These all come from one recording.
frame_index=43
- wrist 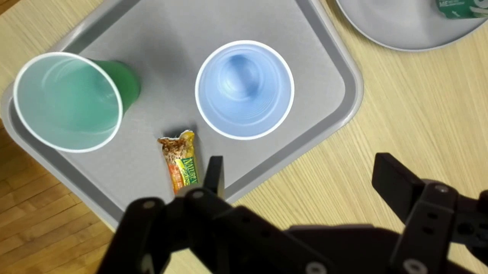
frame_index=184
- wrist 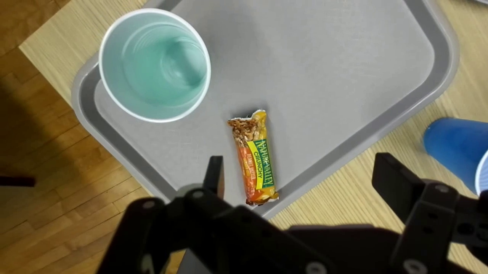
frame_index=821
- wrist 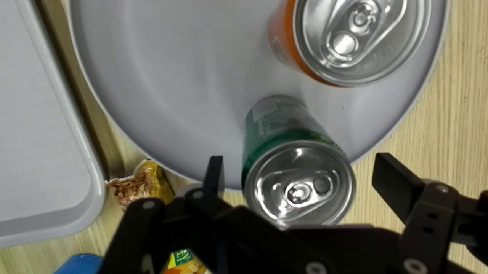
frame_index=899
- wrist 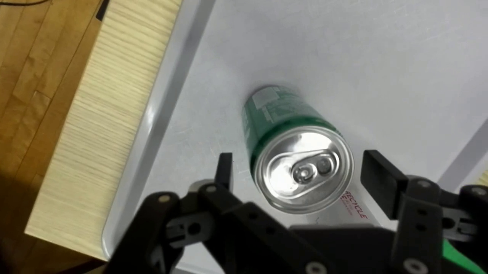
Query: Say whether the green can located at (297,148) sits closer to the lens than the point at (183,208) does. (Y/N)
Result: N.
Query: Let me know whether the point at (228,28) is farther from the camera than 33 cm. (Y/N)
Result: N.
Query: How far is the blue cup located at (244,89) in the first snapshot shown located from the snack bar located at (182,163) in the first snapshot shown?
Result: 13 cm.
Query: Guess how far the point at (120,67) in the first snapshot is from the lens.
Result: 32 cm.
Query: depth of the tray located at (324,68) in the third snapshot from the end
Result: 35 cm.
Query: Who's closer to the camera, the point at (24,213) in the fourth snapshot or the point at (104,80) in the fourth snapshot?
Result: The point at (104,80) in the fourth snapshot.
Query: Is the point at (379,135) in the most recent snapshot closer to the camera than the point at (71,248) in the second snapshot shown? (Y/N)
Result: Y.
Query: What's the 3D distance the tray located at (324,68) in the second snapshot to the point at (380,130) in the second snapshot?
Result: 11 cm.
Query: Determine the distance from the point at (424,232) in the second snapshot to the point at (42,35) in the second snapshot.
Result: 42 cm.
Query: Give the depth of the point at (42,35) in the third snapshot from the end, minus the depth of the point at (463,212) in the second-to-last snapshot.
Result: 23 cm.
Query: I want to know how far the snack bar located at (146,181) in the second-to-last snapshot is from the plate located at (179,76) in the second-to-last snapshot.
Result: 9 cm.
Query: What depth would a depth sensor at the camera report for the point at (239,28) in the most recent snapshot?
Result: 22 cm.
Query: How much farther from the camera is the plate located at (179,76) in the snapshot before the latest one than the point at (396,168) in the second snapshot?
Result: 9 cm.
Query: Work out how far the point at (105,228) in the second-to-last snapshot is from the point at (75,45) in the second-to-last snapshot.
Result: 17 cm.
